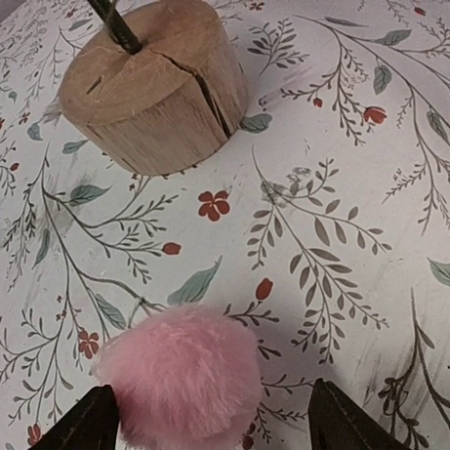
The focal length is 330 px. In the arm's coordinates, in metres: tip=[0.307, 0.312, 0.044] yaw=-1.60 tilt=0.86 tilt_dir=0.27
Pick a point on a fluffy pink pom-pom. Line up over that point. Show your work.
Fluffy pink pom-pom: pixel (182, 381)
Where the gripper would land: (212, 402)
Gap right in the image ≈ -0.007 m
Gap up in the image ≈ 0.008 m
Image right, in the arm's axes = (cos(yaw), sin(yaw)) = (cos(-1.60), sin(-1.60)) = (-0.029, -1.000)
Image up, in the arm's axes = (-sin(yaw), cos(yaw)) = (1.000, -0.029)
Move = gap right · image right + gap up · image up = -0.007 · (-0.029, -1.000) + 0.008 · (1.000, -0.029) = (0.008, 0.007) m
Goal = tip + move = (0.307, 0.312) + (0.008, 0.007) = (0.315, 0.319) m
Length of the move = √(0.008² + 0.007²) = 0.011 m
Lined up already (within 0.02 m)? 0.011 < 0.02, so yes
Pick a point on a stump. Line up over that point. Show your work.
Stump: pixel (152, 83)
Where the gripper would land: (212, 402)
Gap right in the image ≈ -0.019 m
Gap up in the image ≈ 0.123 m
Image right, in the arm's axes = (cos(yaw), sin(yaw)) = (cos(-1.60), sin(-1.60)) = (-0.029, -1.000)
Image up, in the arm's axes = (-sin(yaw), cos(yaw)) = (1.000, -0.029)
Move = gap right · image right + gap up · image up = -0.019 · (-0.029, -1.000) + 0.123 · (1.000, -0.029) = (0.124, 0.015) m
Goal = tip + move = (0.307, 0.312) + (0.124, 0.015) = (0.431, 0.327) m
Length of the move = √(0.124² + 0.015²) = 0.125 m
Lined up already (within 0.02 m)? 0.125 ≥ 0.02, so no
